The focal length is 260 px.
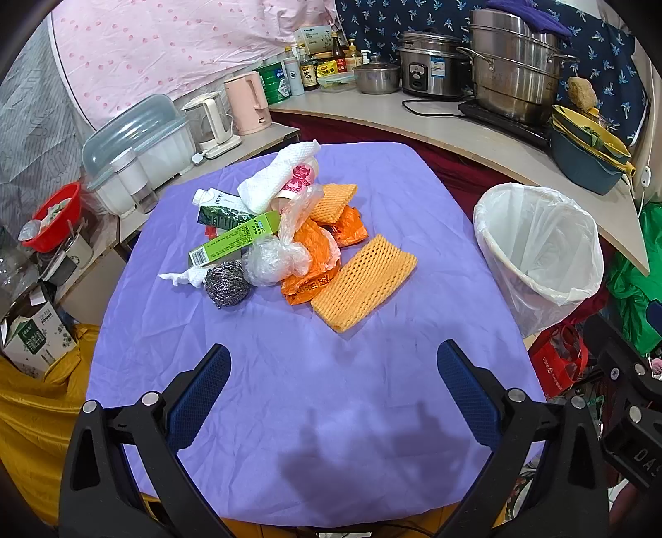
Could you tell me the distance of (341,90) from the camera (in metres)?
0.863

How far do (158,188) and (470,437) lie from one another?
997 mm

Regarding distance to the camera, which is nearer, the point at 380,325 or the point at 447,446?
the point at 447,446

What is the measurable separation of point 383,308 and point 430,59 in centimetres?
81.9

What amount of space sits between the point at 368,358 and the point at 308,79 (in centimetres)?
116.1

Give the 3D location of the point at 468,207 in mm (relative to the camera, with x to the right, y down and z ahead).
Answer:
(353, -159, 578)

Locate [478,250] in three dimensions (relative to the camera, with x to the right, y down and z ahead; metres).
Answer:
(0.214, -0.026, 0.329)

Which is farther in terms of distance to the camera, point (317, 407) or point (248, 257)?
point (248, 257)

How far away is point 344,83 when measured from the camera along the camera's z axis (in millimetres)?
833

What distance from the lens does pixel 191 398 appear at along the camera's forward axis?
70 mm

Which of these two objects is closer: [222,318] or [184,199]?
[222,318]

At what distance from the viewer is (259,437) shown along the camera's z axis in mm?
214

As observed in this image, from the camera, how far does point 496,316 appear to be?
263 millimetres

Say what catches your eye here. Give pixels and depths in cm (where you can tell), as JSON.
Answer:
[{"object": "green carton", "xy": [234, 243], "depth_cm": 31.4}, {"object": "steel scourer", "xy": [226, 284], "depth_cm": 29.4}, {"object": "paper towel", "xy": [275, 180], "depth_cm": 32.0}, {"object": "clear plastic bag", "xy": [275, 261]}, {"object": "purple-covered table", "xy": [315, 414], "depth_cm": 22.6}, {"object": "orange foam net sleeve", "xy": [364, 282]}]

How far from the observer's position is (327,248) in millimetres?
300

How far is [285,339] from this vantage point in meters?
0.283

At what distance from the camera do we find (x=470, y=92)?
0.722 metres

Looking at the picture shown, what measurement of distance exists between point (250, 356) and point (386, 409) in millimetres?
161
